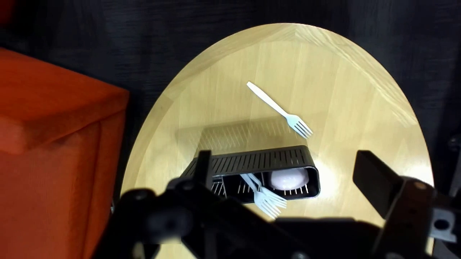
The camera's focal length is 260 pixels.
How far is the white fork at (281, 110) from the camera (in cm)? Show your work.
Physical size ≈ 15.4 cm
Edges: (256, 86), (309, 136)
Size in the image = √((309 - 256)² + (136 - 86)²) = 73 px
Distance from the camera = focal length · physical size / size in the image = 260 · 15.4 / 73 = 54.8 cm
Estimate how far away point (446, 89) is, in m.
0.999
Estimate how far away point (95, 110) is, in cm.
78.6
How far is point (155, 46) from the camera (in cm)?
101.1
